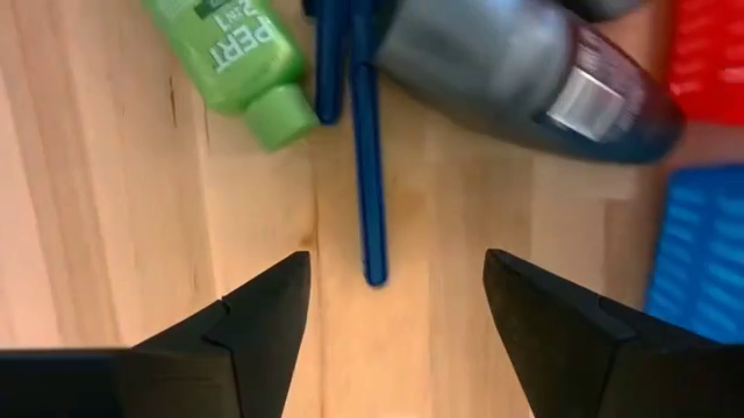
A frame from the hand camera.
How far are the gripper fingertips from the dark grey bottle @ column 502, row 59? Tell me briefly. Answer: Close to 0.06 m.
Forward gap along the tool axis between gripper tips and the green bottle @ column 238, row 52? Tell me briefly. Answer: 0.03 m.
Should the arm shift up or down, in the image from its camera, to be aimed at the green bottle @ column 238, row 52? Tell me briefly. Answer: The answer is up.
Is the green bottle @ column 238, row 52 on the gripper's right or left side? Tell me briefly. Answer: Confirmed: left.
